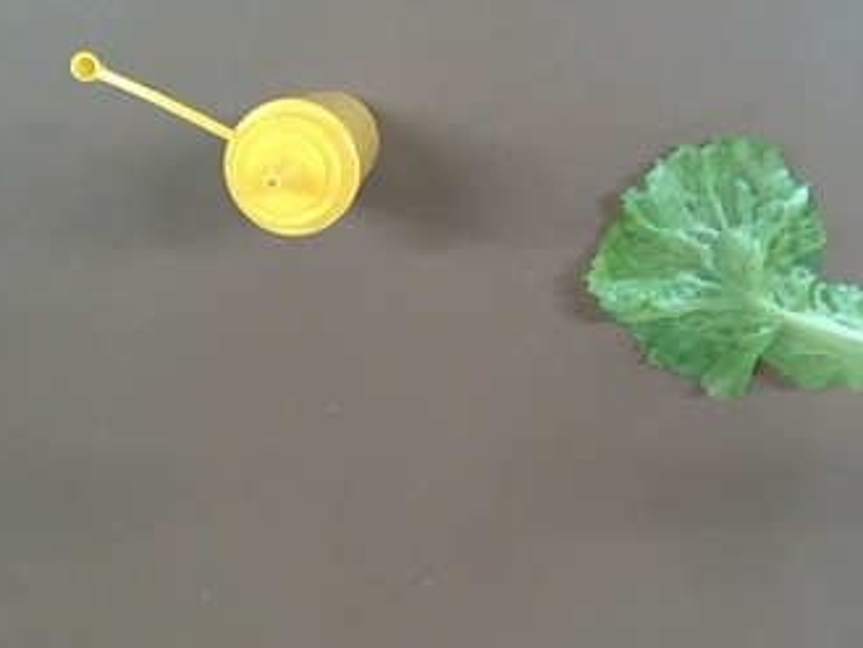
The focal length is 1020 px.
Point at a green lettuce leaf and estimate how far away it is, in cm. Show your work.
Position in the image: (706, 263)
Endpoints: (645, 181), (830, 385)
Span in pixels = √((830 − 645)² + (385 − 181)²) = 275 px
Real span ≈ 13.8 cm
Distance = focal length × real span ÷ span in pixels = 1020 × 13.8 ÷ 275 = 51.2 cm
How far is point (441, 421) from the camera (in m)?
0.529
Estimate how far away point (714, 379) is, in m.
0.514
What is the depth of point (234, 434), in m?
0.530
